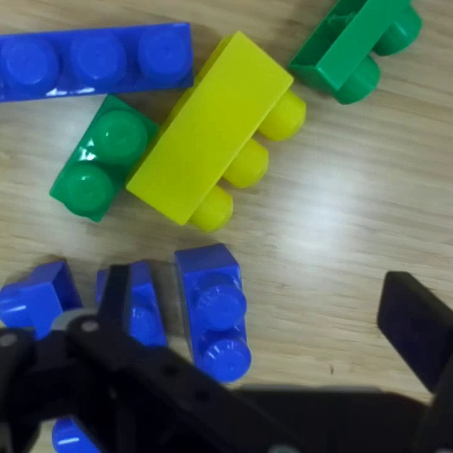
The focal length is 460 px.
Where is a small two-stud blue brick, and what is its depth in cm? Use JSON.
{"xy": [214, 309], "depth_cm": 23.4}
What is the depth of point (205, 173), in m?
0.240
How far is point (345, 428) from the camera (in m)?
0.086
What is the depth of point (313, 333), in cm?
31.1
